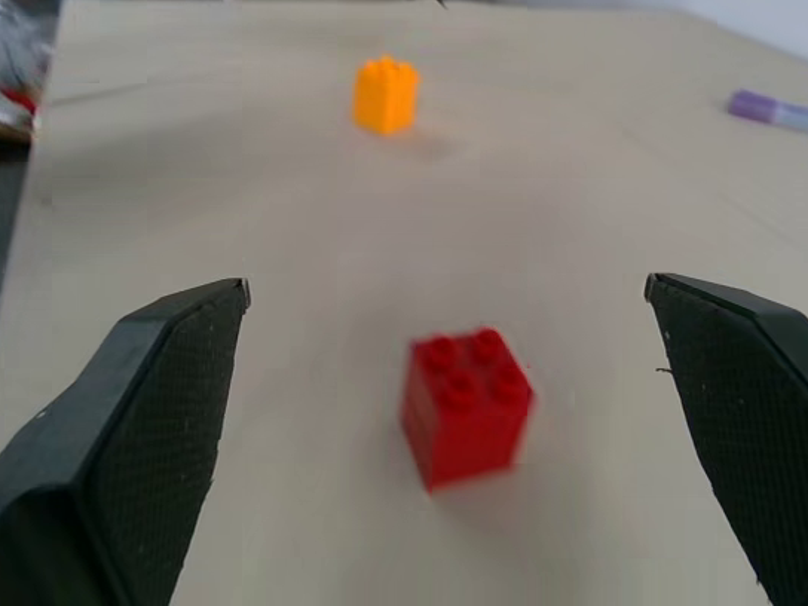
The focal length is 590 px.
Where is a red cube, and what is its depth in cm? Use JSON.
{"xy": [467, 401], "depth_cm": 16.1}
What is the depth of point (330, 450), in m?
0.188
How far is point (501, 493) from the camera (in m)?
0.182
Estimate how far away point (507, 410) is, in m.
0.165
